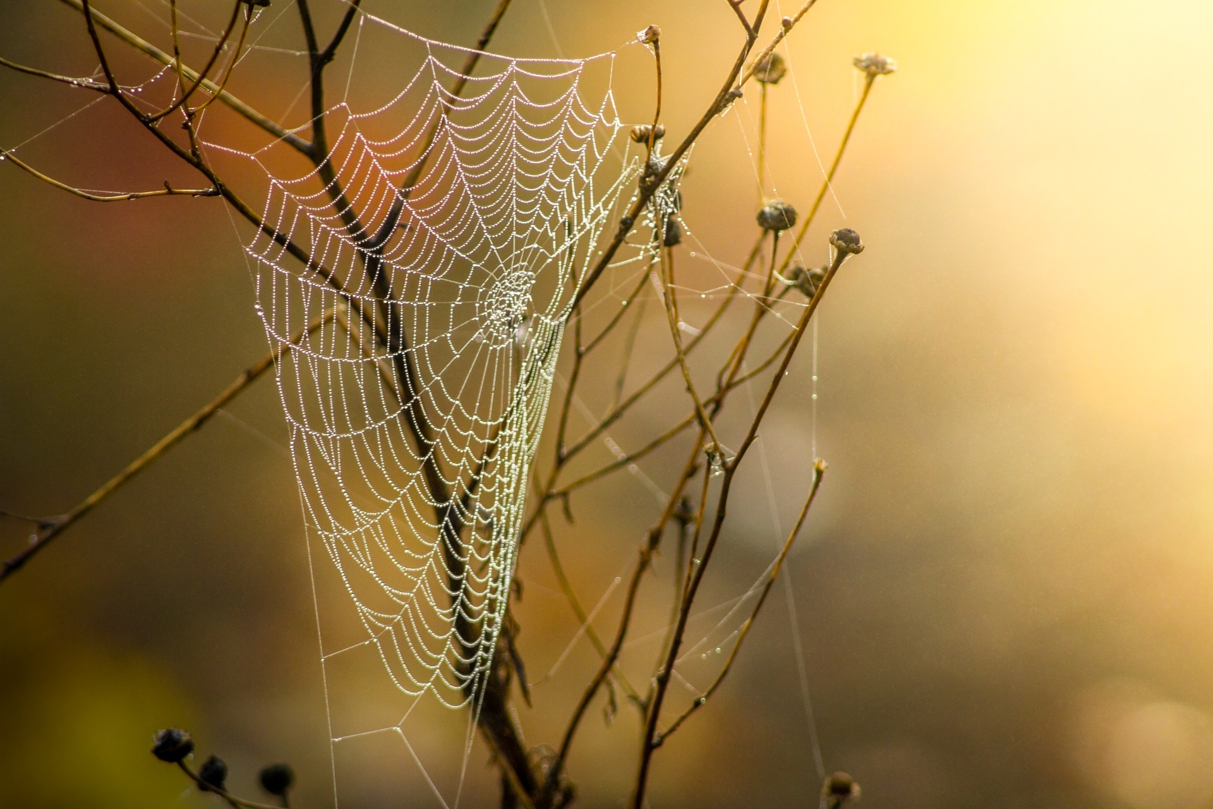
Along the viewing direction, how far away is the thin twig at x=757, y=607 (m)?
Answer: 0.380 m.
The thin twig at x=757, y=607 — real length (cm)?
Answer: About 11.0 cm, I think.
